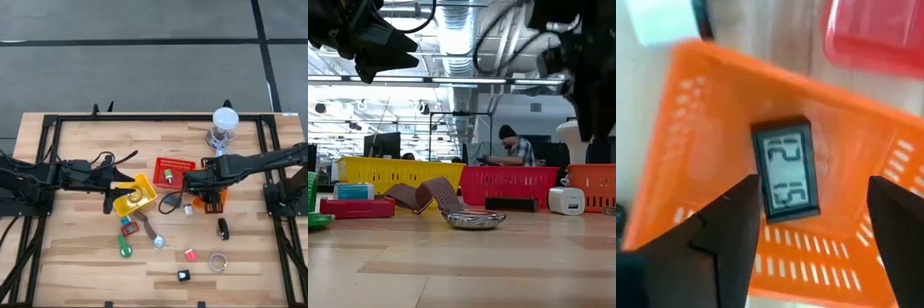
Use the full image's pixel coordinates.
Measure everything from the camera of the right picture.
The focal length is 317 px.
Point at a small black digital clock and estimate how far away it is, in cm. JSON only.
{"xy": [789, 183], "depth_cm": 19.0}
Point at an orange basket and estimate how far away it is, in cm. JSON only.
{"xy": [697, 124], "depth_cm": 18.5}
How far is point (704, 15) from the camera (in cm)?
14.6
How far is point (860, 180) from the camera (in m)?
0.214
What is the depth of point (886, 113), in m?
0.147
